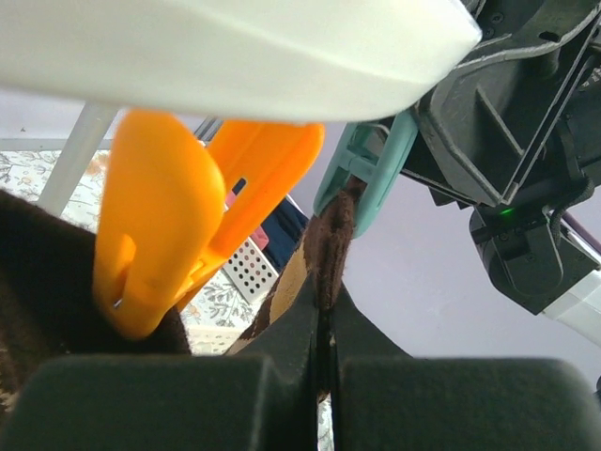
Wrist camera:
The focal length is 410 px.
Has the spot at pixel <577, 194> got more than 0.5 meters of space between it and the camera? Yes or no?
no
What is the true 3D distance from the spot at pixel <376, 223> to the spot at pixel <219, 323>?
0.369 meters
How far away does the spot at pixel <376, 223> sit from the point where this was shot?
0.799 meters
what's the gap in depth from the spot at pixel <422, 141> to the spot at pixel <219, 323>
0.407 meters
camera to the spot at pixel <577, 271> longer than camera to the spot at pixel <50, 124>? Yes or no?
no
